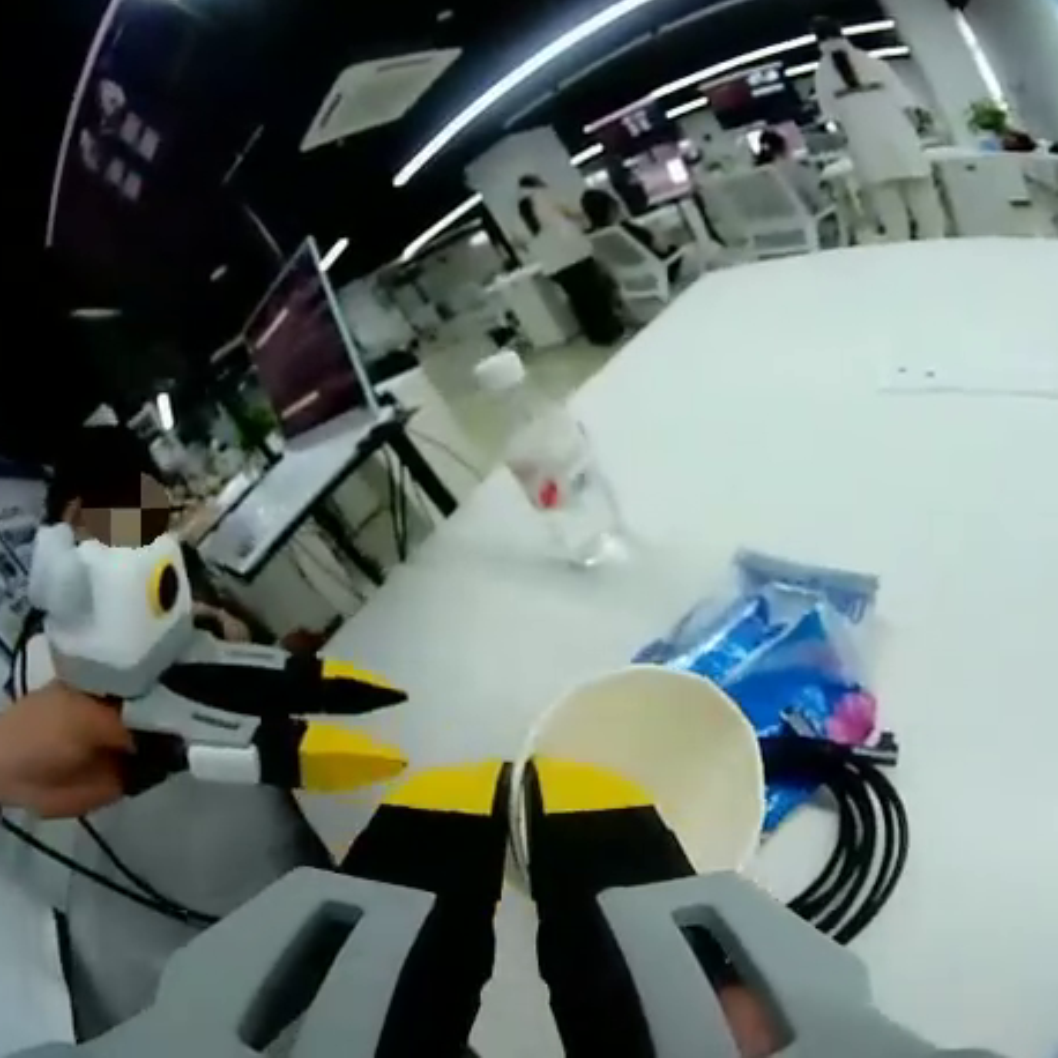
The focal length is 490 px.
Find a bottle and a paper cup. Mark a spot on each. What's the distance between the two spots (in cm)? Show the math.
Bottle: pixel (546, 456), depth ≈ 33.7 cm
Paper cup: pixel (654, 724), depth ≈ 12.0 cm
Offset across the image ≈ 10.2 cm
Depth offset = 33.7 − 12.0 = 21.7 cm
Distance = √(offset across the image² + depth offset²) = √(10.2² + 21.7²) = 24.0 cm
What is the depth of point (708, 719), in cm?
11.8
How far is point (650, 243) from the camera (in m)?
2.366
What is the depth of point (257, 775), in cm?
16.6
